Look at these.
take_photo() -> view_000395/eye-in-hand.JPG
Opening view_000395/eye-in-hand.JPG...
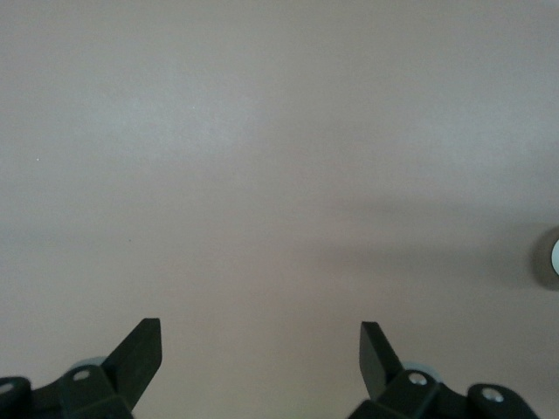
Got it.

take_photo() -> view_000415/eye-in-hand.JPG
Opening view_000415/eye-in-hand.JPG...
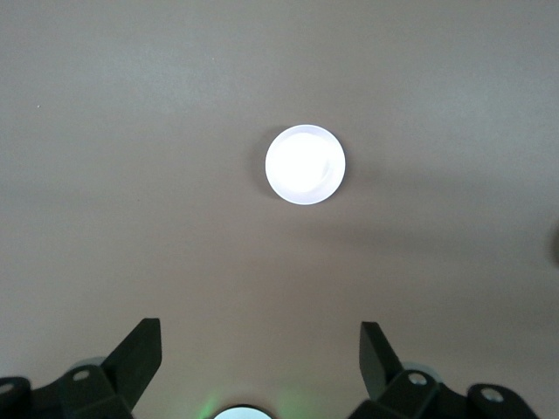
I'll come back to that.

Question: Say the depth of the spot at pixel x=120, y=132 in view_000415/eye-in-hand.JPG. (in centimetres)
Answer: Around 54.0 centimeters.

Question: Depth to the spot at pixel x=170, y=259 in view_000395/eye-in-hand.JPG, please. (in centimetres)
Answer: 60.1 centimeters or so.

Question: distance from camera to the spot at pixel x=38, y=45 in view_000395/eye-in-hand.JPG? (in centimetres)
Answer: Maybe 55.6 centimeters.

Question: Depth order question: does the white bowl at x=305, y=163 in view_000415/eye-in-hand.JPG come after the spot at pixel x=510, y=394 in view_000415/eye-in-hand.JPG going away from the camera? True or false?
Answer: True.

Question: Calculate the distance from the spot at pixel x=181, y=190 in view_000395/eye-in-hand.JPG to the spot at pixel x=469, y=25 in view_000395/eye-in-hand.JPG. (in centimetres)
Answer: roughly 54.6 centimeters

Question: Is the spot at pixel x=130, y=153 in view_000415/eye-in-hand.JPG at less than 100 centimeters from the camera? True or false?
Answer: True.

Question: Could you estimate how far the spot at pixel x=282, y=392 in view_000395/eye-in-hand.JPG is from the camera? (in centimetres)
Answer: Maybe 63.1 centimeters.

